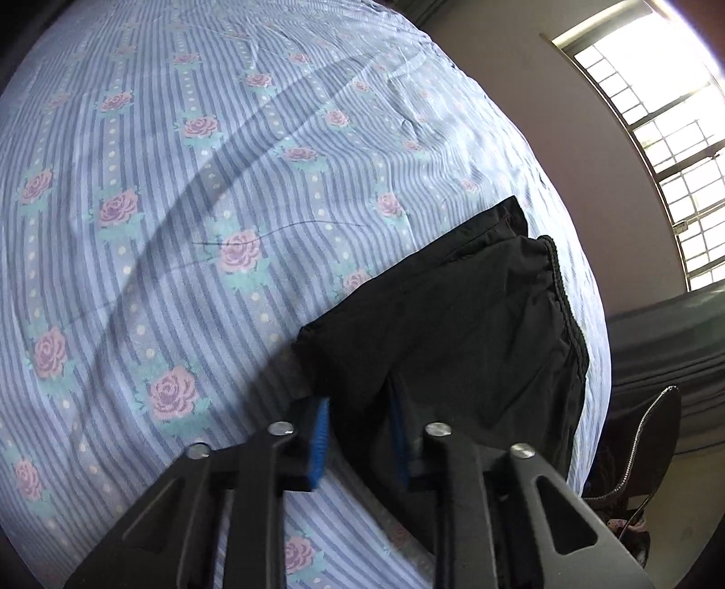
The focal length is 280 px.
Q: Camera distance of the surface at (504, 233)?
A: Roughly 20.6 cm.
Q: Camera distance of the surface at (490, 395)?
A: Roughly 15.7 cm.
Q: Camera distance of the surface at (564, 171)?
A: Roughly 96.6 cm.
